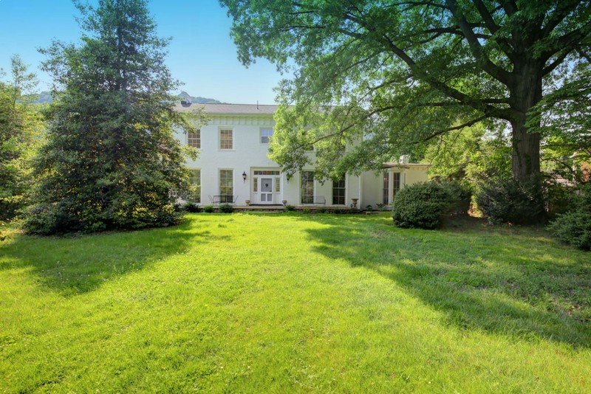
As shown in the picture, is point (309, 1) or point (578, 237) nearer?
point (578, 237)

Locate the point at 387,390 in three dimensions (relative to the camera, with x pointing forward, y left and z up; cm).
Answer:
(185, -67, -140)

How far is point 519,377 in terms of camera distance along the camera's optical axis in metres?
1.97

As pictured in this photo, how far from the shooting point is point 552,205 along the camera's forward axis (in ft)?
27.6

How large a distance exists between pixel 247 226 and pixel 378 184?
11.2 m

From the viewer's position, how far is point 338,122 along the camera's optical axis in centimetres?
1177

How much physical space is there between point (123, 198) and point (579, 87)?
515 inches

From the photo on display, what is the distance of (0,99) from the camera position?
37.5 ft

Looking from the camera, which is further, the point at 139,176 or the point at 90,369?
the point at 139,176

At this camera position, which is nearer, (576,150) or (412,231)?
(412,231)

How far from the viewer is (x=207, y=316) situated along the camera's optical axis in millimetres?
2828

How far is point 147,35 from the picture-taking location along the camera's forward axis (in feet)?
29.9

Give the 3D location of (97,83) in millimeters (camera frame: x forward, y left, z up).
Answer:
(8648, 6672, 3829)

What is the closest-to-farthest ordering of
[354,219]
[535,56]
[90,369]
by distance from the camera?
[90,369] < [535,56] < [354,219]

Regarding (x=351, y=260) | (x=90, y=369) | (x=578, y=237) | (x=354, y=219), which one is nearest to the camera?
(x=90, y=369)

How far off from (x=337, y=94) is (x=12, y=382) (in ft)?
38.3

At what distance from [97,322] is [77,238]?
5656mm

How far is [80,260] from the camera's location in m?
4.92

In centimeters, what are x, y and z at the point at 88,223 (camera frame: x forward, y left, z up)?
(782, 632, -80)

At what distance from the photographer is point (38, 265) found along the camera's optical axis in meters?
4.60

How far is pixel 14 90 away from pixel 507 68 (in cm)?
2364

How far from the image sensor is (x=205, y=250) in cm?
566

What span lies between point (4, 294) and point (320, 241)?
5556 mm
